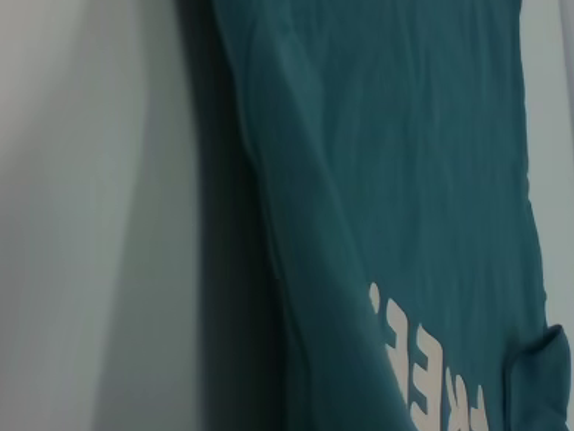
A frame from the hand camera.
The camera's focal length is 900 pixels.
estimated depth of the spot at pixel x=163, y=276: 25.1 centimetres
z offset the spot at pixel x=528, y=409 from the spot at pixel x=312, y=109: 20.9 centimetres
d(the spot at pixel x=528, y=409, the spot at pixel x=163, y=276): 38.2 centimetres
